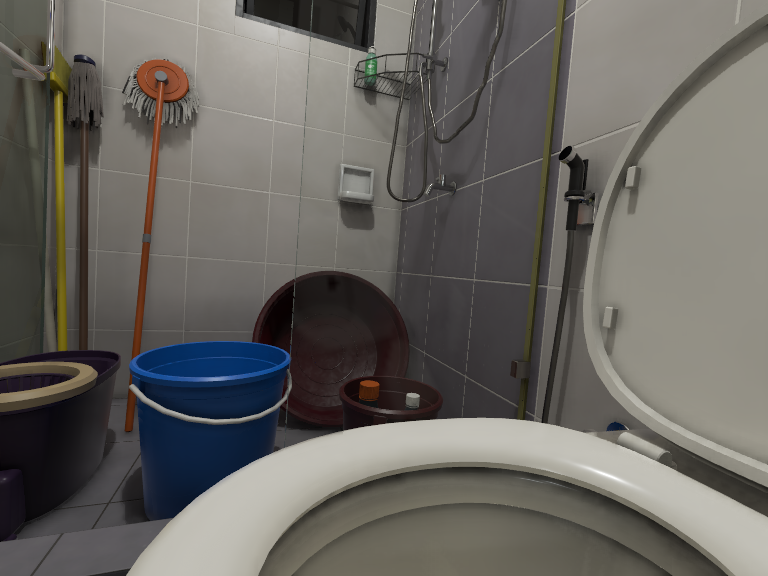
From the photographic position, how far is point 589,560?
1.043 feet

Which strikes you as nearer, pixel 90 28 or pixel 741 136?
pixel 741 136

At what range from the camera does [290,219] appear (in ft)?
5.028

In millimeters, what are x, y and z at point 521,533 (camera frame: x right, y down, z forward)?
(133, 238, 341)

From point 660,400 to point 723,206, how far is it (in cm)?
19.0

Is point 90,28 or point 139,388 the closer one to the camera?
point 139,388

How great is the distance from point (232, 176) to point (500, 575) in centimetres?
152.0

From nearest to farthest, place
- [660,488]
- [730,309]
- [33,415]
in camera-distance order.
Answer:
[660,488] < [730,309] < [33,415]

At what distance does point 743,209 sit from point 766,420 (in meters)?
0.174

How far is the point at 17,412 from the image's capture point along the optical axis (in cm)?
66.9

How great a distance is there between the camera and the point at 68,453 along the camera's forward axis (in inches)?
30.57

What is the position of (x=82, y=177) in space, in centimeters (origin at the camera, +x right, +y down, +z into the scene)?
(-101.7, -37.3, 118.8)

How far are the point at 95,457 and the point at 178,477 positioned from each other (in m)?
0.367

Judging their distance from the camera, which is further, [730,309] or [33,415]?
[33,415]

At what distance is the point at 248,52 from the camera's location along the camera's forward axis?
4.698 feet

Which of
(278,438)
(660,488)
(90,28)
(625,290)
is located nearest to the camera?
(660,488)

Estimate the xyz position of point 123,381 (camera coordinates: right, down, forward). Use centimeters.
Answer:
(-101.8, 36.5, 137.7)

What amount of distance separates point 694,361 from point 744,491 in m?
0.130

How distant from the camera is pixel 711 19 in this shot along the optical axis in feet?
1.717

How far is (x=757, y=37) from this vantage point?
31.1cm

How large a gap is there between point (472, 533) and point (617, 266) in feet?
1.075

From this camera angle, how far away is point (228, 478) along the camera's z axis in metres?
0.250

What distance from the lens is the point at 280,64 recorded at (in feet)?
4.835
